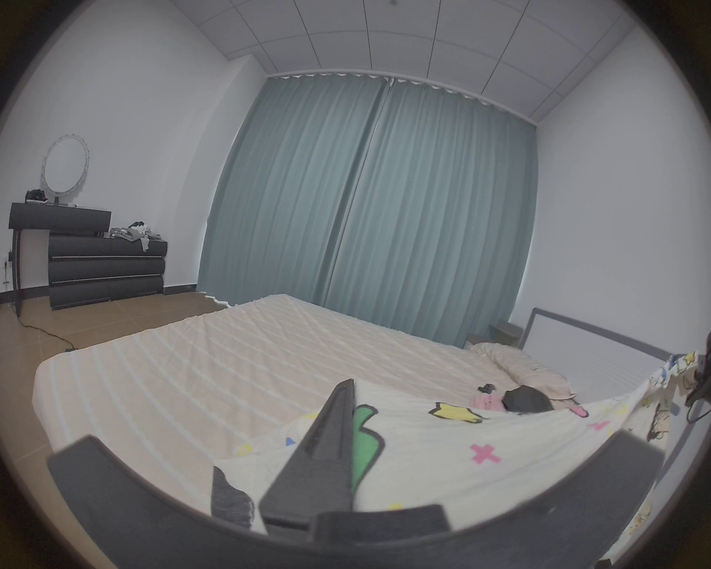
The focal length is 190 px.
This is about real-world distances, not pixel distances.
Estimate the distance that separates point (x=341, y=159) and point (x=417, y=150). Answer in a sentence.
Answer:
I get 2.3ft.
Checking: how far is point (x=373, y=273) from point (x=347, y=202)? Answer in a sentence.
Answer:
It's about 2.1ft.
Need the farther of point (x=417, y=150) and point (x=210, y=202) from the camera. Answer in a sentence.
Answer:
Point (x=210, y=202) is further away.
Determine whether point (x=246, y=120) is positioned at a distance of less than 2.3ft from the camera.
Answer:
no
